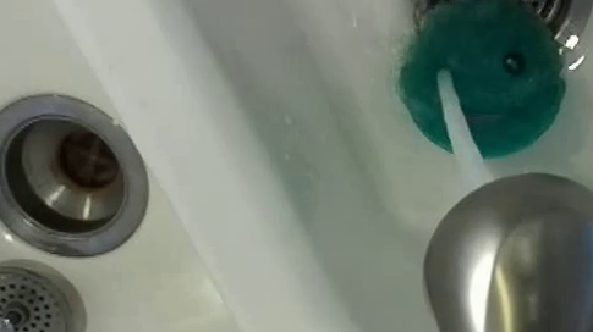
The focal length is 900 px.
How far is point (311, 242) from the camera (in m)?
0.442
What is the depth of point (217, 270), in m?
0.442
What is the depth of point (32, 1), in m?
0.556
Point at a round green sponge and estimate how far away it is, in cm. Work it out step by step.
Location: (484, 72)
Edges: (402, 56), (565, 91)
Apparent span = √((565 − 402)² + (91 − 56)²) = 167 px
True span ≈ 10.1 cm
Distance = focal length × true span / apparent span = 900 × 10.1 / 167 = 54.4 cm
